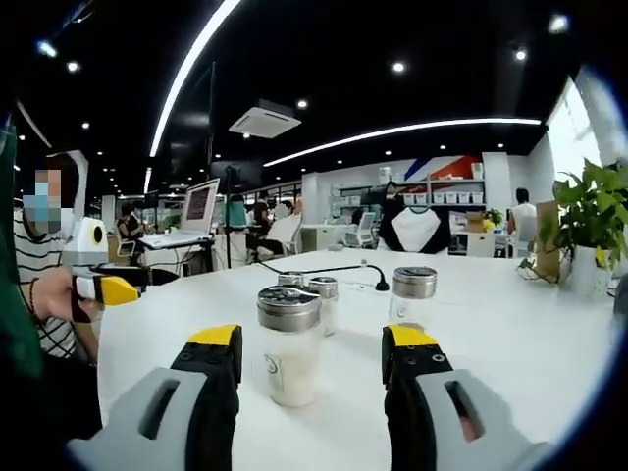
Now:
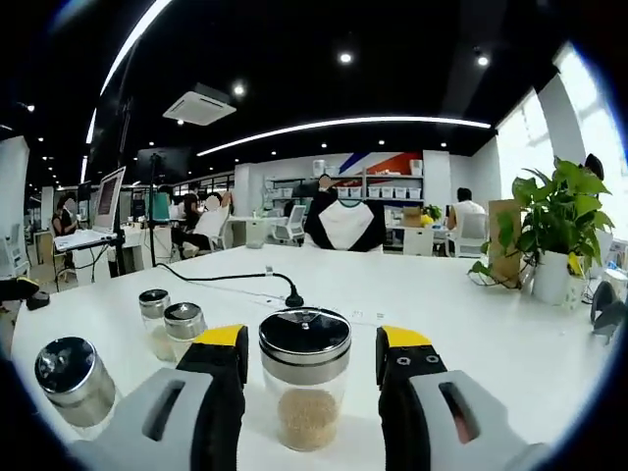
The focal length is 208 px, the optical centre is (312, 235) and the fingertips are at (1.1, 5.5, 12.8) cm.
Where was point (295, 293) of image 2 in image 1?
[384, 281]
